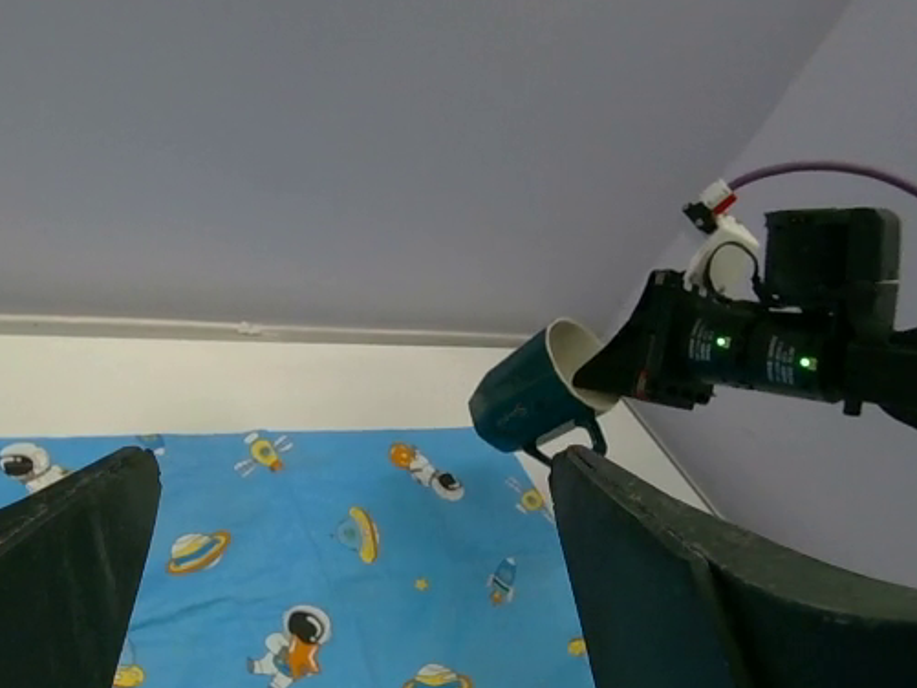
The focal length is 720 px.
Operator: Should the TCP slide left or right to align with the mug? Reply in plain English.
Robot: That's right.
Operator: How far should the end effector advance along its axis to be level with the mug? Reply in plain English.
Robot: Close to 10.2 in.
